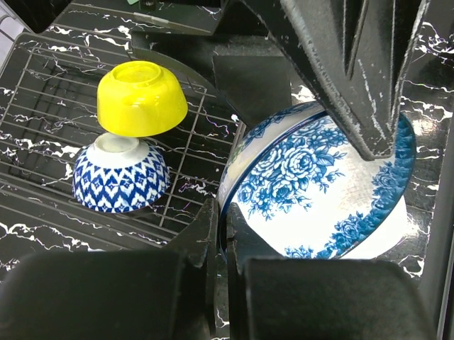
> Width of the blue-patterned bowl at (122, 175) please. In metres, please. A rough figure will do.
The span of the blue-patterned bowl at (122, 175) from edge to edge is 0.11 metres.
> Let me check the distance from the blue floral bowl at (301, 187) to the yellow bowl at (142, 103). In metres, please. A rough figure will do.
The vector from the blue floral bowl at (301, 187) to the yellow bowl at (142, 103) has a length of 0.21 metres.
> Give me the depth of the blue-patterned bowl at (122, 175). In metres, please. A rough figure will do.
The estimated depth of the blue-patterned bowl at (122, 175) from the camera is 0.30 metres.
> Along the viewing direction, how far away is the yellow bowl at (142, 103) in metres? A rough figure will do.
The range from the camera to the yellow bowl at (142, 103) is 0.31 metres.
